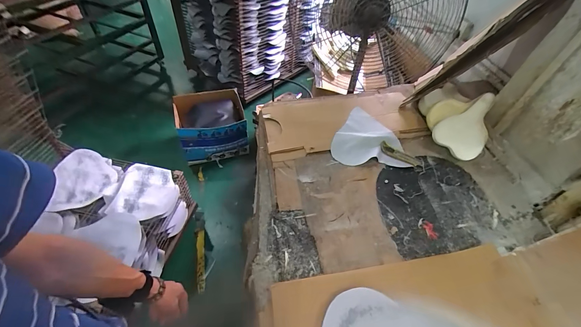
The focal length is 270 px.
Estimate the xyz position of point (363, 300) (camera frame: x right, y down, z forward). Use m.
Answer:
(0.171, 0.319, 0.630)

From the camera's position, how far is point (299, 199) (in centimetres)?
84.6

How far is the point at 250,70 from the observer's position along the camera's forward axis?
2.183m

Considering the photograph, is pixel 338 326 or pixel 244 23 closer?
pixel 338 326

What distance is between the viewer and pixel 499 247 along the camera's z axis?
0.756 m

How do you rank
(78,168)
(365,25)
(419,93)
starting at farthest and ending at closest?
(78,168)
(365,25)
(419,93)

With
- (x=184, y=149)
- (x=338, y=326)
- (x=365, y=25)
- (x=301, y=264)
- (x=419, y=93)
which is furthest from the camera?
(x=184, y=149)

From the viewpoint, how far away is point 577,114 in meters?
0.733

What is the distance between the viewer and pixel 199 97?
6.577ft

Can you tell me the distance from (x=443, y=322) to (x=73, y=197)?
4.901ft

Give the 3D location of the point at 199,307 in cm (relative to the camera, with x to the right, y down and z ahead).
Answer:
(-41.0, 64.9, 122.9)

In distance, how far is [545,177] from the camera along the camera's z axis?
83.1 centimetres

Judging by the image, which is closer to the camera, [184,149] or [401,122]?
[401,122]

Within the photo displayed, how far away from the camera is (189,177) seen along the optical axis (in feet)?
6.074

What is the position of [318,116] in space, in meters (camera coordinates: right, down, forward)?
(0.112, -0.189, 1.079)

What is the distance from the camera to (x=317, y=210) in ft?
2.690

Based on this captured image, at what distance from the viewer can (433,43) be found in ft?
3.745

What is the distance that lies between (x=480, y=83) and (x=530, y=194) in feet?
2.328

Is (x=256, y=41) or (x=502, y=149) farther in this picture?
(x=256, y=41)

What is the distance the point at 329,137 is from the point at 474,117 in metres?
0.507

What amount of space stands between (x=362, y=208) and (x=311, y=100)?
550 mm

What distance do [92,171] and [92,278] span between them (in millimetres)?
1146

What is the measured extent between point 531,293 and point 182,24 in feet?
9.231
